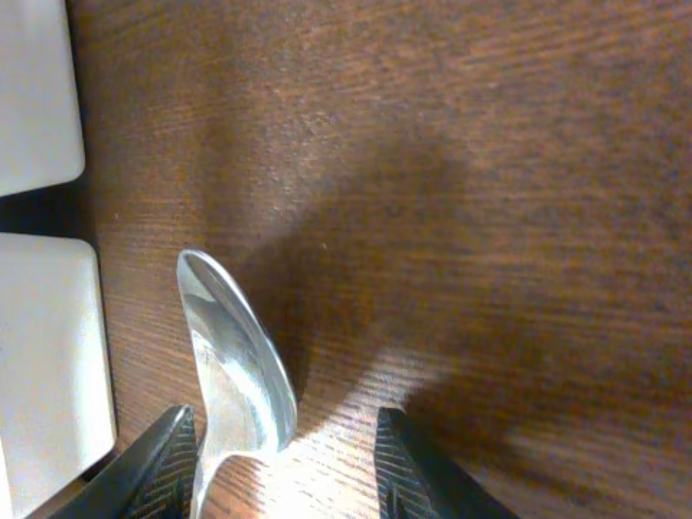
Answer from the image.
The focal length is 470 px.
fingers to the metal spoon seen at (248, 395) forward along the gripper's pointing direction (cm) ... 1.9
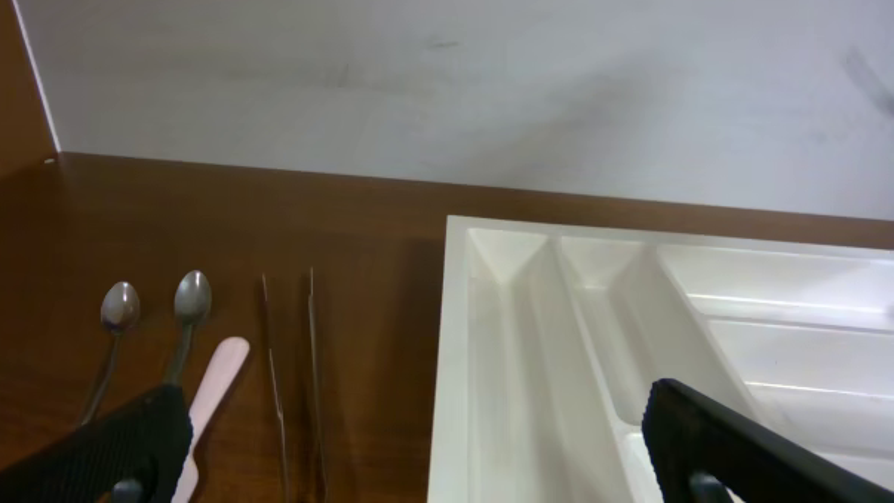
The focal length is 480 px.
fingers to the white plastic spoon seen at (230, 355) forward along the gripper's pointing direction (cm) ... 19.2
